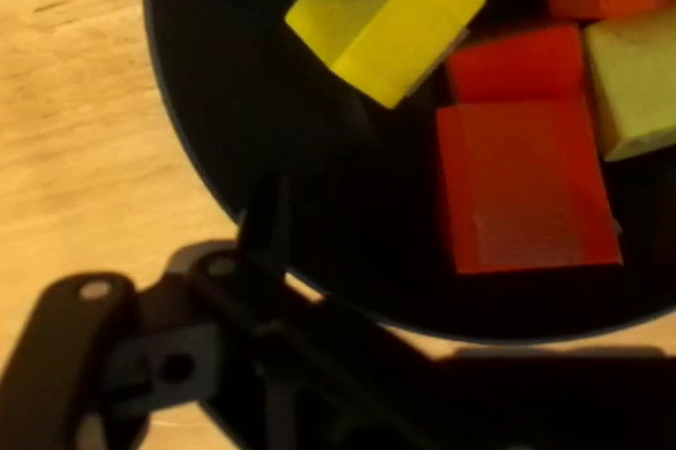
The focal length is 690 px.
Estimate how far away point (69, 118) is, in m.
0.24
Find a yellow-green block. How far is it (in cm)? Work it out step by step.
Pixel: (656, 78)
Edges: (640, 16), (669, 144)
Span in pixels = sqrt((669 - 640)^2 + (144 - 16)^2) = 131 px
True span ≈ 3.7 cm
Depth = focal length * true span / span in pixels = 690 * 3.7 / 131 = 19.5 cm
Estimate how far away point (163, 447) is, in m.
0.29
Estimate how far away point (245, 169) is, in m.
0.18
